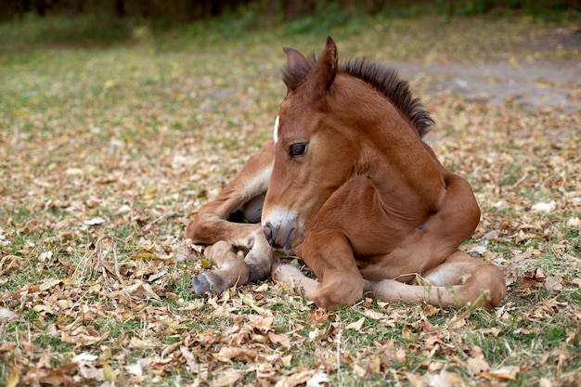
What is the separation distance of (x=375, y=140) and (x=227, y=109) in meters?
8.87

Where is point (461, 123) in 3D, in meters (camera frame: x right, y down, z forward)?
(2.75, -1.12, 9.52)

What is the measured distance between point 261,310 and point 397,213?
108cm

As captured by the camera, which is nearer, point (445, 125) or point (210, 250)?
point (210, 250)

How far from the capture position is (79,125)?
11117 mm

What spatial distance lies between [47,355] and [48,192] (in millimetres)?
4299

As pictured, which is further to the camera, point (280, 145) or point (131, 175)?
point (131, 175)

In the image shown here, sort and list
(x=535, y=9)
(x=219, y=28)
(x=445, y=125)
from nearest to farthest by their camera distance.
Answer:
(x=445, y=125) < (x=535, y=9) < (x=219, y=28)

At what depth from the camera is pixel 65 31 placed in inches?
1105

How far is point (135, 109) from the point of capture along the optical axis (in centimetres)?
1244

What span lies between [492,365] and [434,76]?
11.2m

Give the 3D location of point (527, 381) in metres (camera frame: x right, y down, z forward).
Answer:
(1.12, 0.89, 2.81)

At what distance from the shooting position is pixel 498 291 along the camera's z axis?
3.60 meters

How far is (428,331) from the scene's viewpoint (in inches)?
134

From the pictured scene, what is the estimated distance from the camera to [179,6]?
30891 mm

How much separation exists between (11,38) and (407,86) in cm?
2734

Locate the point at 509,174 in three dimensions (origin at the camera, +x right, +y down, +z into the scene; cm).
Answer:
(249, -22, 675)

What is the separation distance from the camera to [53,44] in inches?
1043

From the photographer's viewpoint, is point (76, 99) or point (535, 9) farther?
point (535, 9)

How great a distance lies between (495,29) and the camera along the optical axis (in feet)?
60.3

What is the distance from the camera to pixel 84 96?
13930mm

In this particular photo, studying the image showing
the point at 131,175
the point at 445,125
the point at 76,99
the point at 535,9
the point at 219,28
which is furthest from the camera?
the point at 219,28

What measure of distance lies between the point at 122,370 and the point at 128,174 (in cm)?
502
